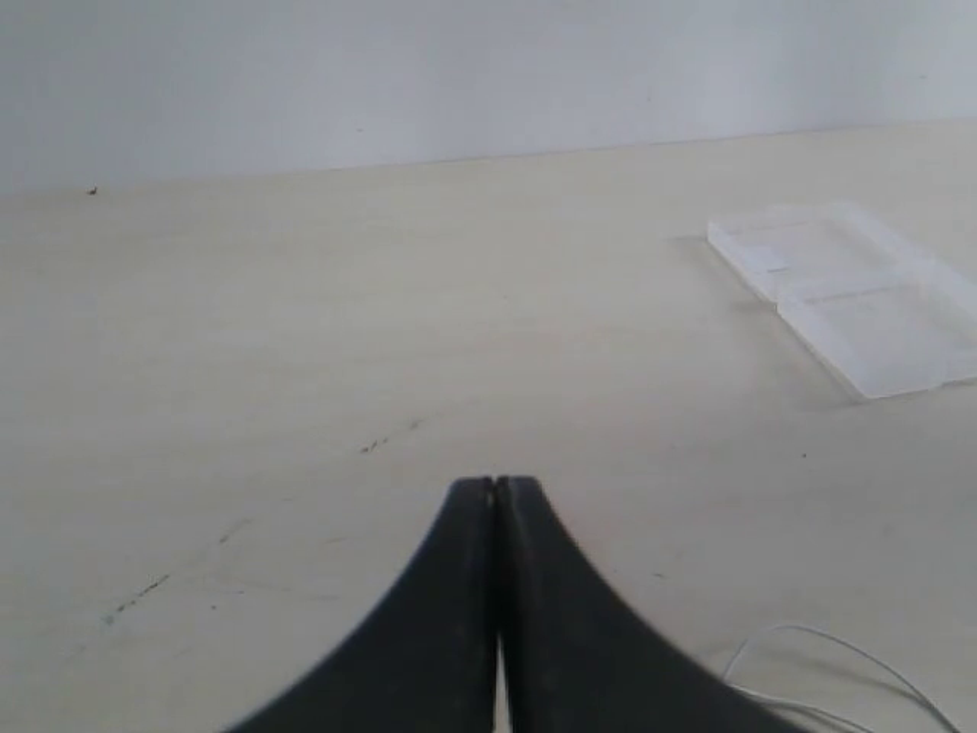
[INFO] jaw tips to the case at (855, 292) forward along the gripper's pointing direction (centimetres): 35.0
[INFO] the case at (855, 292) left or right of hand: right
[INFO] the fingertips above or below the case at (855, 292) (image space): below
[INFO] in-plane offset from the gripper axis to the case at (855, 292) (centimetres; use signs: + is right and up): (22.9, -7.0)
